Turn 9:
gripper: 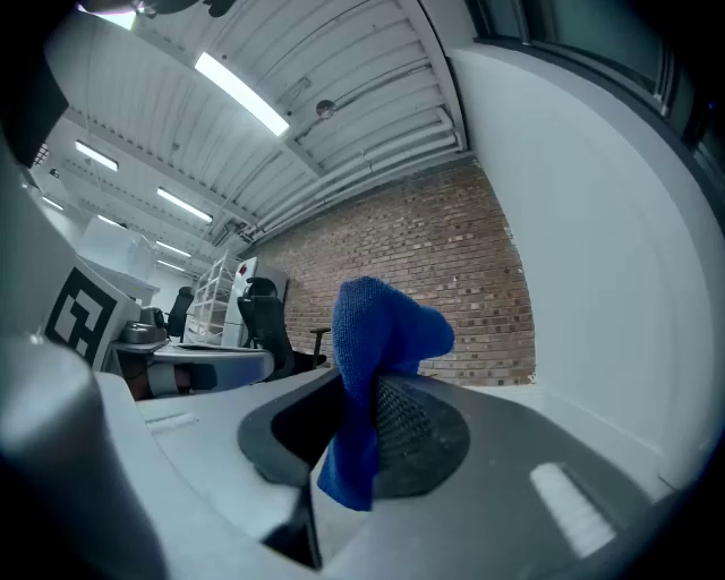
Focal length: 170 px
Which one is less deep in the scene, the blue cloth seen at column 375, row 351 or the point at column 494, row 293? blue cloth seen at column 375, row 351
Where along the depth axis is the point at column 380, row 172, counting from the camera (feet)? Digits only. 5.7
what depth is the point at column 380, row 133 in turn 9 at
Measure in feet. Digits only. 5.0
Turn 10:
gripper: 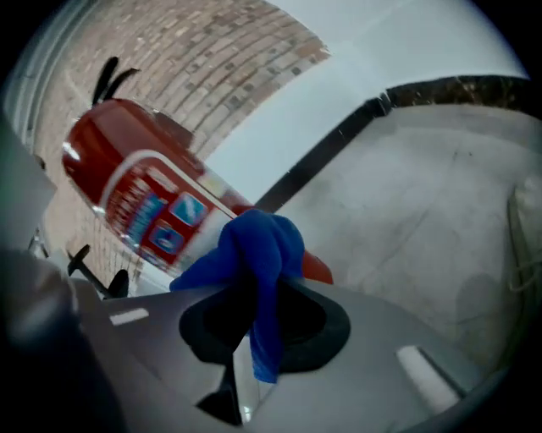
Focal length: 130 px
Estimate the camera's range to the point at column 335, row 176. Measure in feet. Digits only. 1.5
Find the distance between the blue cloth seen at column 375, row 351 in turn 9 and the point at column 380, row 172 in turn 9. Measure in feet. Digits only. 7.0
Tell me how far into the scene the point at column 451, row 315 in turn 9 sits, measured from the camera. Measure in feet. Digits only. 3.8
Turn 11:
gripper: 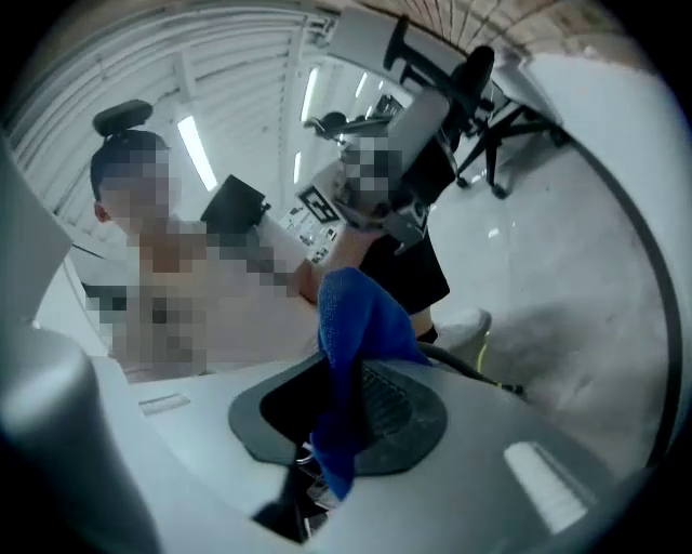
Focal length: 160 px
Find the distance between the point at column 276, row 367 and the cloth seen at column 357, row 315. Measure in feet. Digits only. 0.2
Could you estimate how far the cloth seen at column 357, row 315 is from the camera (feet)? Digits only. 0.3
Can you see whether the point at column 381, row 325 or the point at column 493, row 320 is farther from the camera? point at column 493, row 320
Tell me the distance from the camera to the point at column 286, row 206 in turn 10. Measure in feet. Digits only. 1.6
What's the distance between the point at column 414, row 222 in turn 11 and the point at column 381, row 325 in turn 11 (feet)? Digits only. 0.4
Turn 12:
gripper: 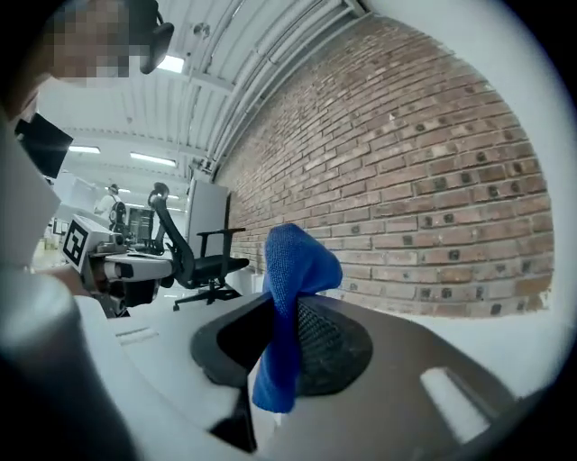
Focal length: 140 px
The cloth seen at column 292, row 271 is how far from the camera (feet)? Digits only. 0.3
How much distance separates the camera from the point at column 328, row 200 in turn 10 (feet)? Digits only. 1.6
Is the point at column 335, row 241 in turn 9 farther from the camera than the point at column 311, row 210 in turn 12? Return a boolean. True
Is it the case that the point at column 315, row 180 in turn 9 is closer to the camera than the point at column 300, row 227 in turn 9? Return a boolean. True
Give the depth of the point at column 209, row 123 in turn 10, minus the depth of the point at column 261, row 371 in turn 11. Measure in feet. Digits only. 1.0
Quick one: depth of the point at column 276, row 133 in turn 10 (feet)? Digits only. 1.4
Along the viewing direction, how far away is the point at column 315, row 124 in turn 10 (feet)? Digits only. 1.3
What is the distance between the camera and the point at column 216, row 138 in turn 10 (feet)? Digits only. 1.4
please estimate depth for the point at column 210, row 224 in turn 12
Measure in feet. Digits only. 5.8
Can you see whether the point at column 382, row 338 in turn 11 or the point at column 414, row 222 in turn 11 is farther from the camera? point at column 414, row 222 in turn 11
